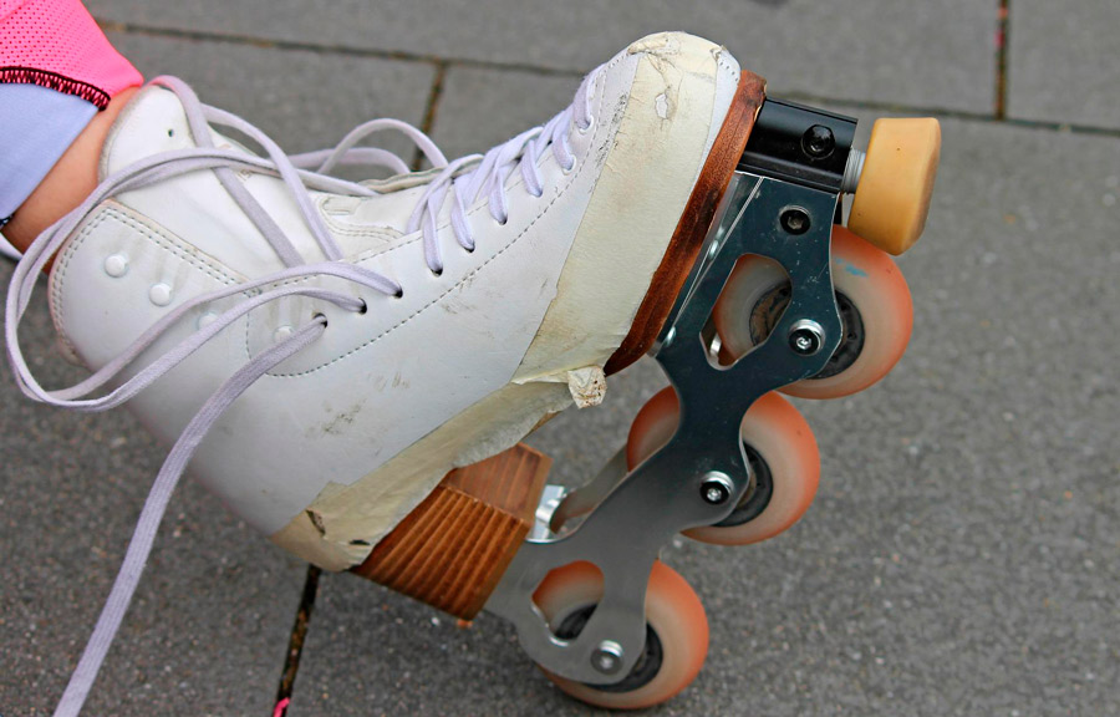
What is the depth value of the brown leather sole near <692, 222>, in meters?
0.654
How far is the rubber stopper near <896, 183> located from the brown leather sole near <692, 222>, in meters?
0.077
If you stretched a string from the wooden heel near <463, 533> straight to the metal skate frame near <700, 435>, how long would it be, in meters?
0.107
